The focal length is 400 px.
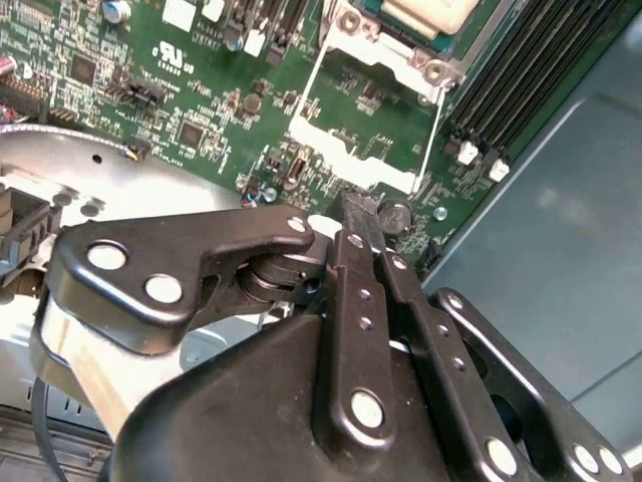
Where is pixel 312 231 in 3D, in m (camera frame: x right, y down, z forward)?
(-0.002, -0.002, 0.116)

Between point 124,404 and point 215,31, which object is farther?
point 215,31

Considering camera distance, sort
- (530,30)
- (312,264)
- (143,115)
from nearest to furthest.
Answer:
(312,264) < (530,30) < (143,115)

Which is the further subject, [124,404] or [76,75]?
[76,75]

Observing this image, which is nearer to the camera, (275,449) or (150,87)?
(275,449)

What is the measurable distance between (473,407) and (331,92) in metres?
0.165

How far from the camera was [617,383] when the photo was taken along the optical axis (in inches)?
4.98

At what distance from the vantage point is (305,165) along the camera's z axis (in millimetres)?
207

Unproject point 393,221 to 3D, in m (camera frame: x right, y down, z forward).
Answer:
(0.043, -0.010, 0.233)

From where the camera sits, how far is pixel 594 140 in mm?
175

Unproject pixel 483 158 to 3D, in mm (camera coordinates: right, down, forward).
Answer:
(81, -40, 198)

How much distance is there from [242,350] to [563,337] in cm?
13.5

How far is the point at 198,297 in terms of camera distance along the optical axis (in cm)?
7.3

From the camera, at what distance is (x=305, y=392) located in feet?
0.221

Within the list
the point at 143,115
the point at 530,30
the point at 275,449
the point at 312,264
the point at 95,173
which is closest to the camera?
the point at 275,449

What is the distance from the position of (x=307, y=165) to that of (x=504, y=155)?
0.336 feet

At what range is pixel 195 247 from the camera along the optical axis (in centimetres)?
8.3

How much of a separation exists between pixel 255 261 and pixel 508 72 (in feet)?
0.527

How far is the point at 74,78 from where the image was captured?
19.6 cm

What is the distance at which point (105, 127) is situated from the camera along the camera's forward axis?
0.209 metres

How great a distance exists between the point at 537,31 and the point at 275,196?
15.2 centimetres

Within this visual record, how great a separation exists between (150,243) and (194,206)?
0.598ft

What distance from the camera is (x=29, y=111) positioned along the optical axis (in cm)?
20.1
